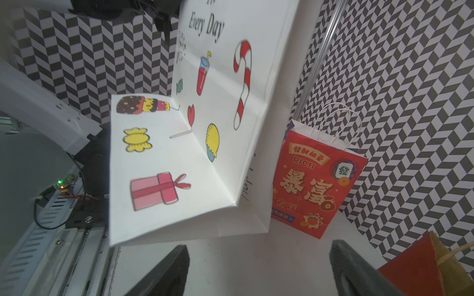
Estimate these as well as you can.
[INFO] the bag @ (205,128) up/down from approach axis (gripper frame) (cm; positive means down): -3.9
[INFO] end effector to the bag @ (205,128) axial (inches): 3.4
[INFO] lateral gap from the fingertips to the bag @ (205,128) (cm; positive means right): -4.6
